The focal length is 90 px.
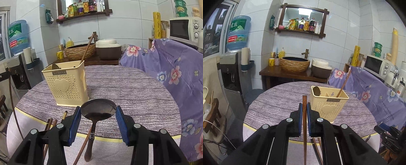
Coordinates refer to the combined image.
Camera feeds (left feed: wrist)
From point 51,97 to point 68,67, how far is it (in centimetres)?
18.6

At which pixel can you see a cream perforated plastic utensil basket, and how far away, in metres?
(66, 86), 0.281 metres

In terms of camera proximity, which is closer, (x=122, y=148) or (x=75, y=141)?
(x=122, y=148)

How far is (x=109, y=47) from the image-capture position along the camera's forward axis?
0.73 metres

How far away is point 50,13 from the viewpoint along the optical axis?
30.29 inches

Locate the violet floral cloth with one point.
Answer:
(188, 78)

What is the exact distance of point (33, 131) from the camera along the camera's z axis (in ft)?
0.19

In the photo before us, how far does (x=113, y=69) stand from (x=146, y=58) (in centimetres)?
38.3

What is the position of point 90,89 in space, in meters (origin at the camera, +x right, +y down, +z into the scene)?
(-0.049, 0.032, 0.421)

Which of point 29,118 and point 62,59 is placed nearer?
point 29,118

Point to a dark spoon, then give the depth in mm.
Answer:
(98, 111), 109 mm

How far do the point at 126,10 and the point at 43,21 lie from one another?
105.1 cm

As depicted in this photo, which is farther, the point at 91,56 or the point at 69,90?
the point at 91,56

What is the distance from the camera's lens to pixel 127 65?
0.78 m

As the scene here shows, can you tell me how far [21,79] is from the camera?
761mm

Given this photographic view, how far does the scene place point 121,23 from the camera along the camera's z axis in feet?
3.36

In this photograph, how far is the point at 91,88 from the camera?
1.418ft

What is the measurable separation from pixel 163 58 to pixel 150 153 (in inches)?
35.01

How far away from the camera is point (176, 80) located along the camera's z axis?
522 mm

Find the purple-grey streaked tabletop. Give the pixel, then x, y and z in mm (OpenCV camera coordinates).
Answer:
(128, 90), at (117, 33, 389)

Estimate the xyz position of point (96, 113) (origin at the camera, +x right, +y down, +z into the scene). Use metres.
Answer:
(-0.006, 0.037, 0.105)
